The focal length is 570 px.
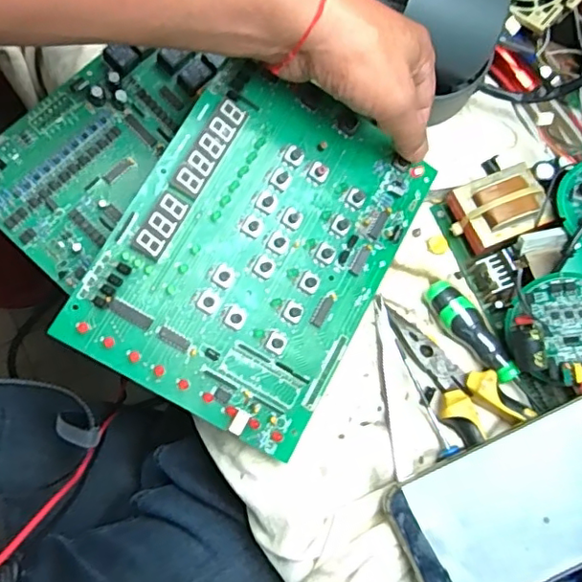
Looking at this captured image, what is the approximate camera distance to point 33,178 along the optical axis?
1.187ft

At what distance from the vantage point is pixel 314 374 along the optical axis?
0.356m

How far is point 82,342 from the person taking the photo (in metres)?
0.320

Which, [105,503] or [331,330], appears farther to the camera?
[105,503]

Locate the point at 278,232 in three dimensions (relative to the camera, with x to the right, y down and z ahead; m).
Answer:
(-0.008, -0.037, 0.354)

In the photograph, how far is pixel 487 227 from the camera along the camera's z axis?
1.268 ft

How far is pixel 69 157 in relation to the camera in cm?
36.9

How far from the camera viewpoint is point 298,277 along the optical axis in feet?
1.166

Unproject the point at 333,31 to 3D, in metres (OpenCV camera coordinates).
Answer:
(0.022, -0.133, 0.286)

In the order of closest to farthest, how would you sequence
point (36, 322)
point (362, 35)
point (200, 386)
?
point (362, 35) < point (200, 386) < point (36, 322)

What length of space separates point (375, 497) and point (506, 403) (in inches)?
4.07

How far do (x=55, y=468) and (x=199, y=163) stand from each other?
0.276 meters

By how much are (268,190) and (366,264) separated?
80mm

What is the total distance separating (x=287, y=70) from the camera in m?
0.317

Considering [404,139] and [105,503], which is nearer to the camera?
[404,139]

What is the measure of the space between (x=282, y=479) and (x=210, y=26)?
0.865 feet

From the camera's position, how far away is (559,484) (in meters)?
0.334

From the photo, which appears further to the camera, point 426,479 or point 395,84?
point 426,479

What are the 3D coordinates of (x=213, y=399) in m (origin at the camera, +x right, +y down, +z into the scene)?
(-0.046, 0.064, 0.338)

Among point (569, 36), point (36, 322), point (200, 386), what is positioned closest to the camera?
point (200, 386)

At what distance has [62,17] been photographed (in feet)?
0.828

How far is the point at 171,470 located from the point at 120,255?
7.14 inches

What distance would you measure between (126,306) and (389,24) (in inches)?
8.43
